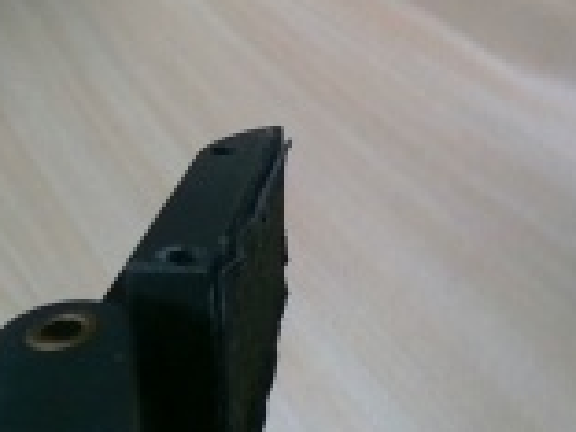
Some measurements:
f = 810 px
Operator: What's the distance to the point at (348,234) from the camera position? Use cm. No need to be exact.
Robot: The depth is 21 centimeters.
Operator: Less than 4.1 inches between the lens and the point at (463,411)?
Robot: no
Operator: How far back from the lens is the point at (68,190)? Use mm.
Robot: The depth is 278 millimeters.
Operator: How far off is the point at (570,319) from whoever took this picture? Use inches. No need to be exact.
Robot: About 7 inches from the camera.
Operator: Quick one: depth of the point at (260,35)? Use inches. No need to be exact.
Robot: It's 10 inches away.
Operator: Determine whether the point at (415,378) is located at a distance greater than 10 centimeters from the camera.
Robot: yes
